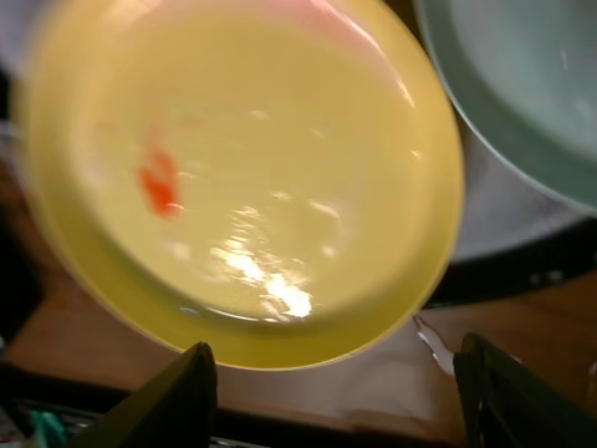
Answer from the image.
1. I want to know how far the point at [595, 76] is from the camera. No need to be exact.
0.14 m.
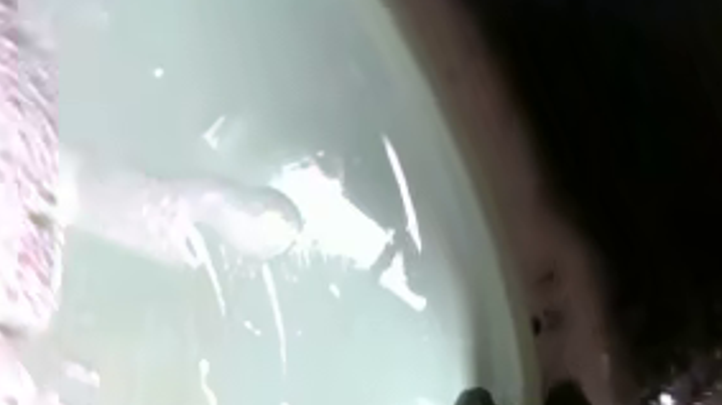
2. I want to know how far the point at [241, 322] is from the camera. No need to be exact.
0.11 m.
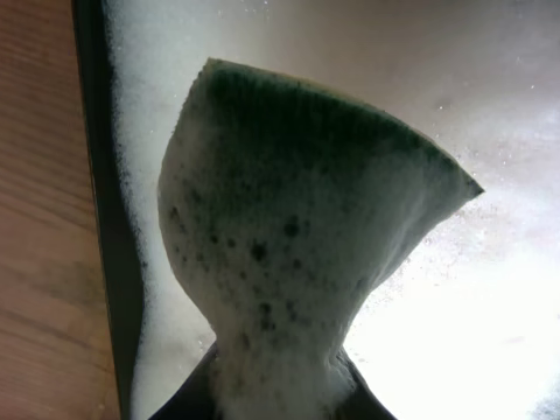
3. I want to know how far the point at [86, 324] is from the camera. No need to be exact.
0.21 m.
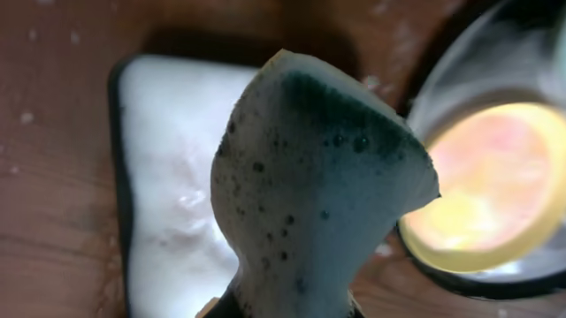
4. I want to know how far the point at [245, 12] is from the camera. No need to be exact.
0.22 m.
